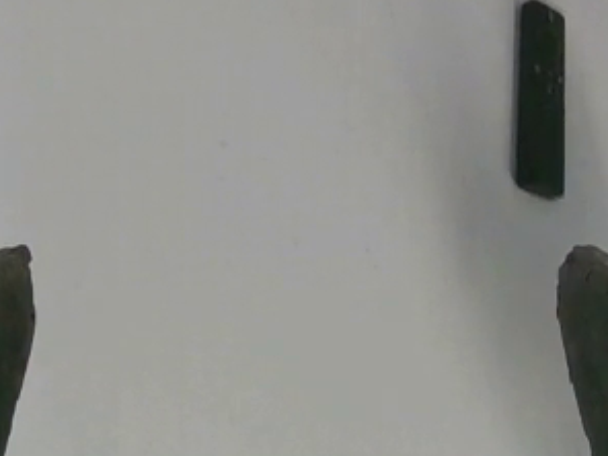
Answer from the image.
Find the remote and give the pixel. (541,99)
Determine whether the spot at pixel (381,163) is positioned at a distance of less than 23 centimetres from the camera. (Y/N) N.
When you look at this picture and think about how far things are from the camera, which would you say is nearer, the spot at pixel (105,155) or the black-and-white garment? Black-and-white garment not visible.
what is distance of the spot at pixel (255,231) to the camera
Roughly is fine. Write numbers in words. Forty-eight centimetres.
